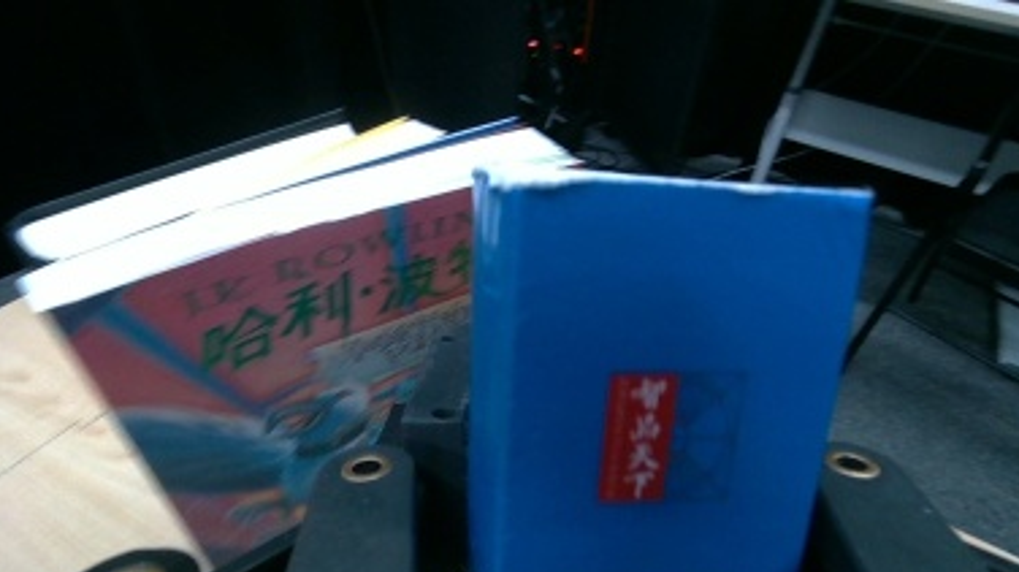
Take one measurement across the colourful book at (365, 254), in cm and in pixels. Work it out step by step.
True size ~ 17.2 cm
Endpoints: (123, 426), (539, 133)
Size in pixels = sqrt((539 - 123)**2 + (426 - 133)**2) = 509 px
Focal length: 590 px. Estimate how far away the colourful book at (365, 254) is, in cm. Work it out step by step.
Depth = focal length * true size / size in pixels = 590 * 17.2 / 509 = 19.9 cm
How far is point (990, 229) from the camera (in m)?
1.110
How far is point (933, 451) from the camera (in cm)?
122.8
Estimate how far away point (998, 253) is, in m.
1.053
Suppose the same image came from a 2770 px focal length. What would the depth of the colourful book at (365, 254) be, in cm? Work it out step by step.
Depth = focal length * true size / size in pixels = 2770 * 17.2 / 509 = 93.6 cm
